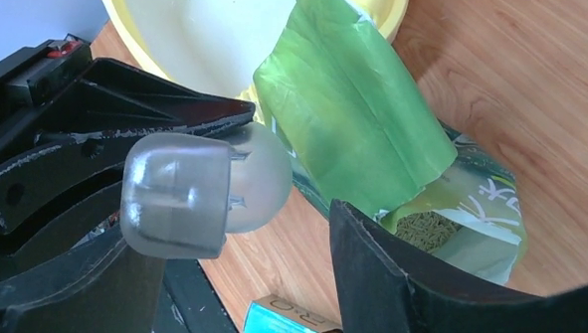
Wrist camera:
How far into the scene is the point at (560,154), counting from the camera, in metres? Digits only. 0.397
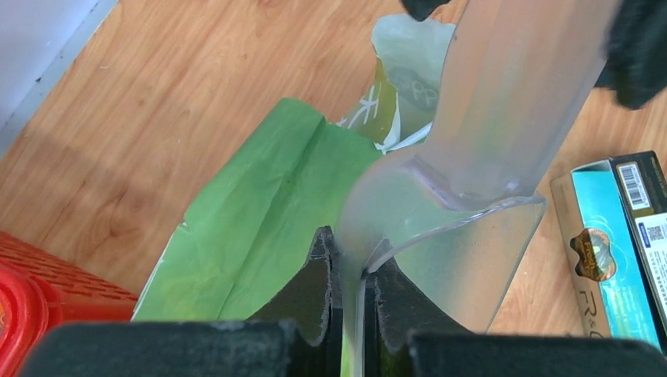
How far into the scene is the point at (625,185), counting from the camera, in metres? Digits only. 0.394
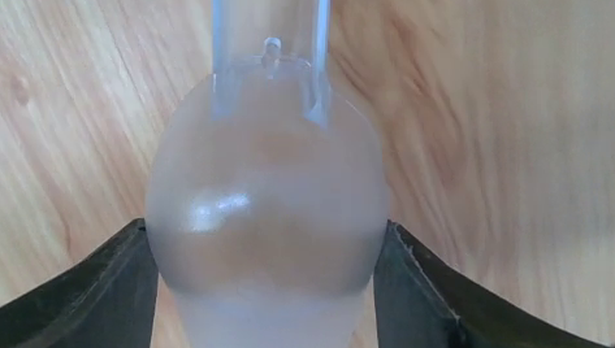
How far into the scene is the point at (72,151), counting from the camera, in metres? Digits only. 0.172
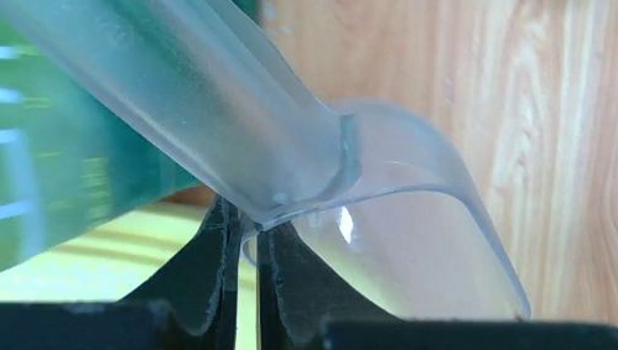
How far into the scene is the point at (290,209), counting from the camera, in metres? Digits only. 0.125
